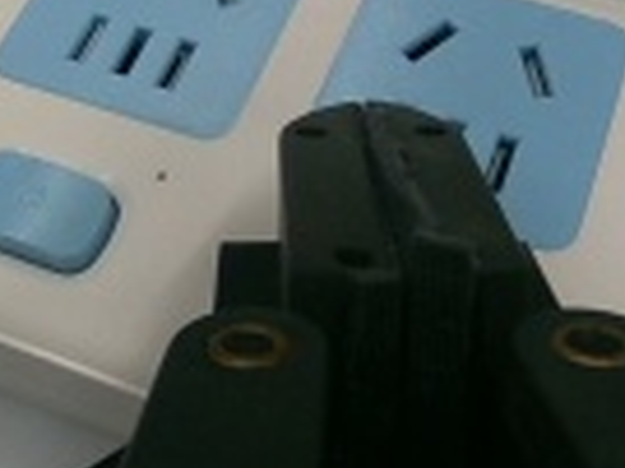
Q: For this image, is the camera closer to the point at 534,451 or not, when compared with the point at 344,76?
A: yes
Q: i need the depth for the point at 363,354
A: about 79mm
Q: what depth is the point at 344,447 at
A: about 79mm
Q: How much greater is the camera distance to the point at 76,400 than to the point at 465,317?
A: about 44mm
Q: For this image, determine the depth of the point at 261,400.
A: about 68mm
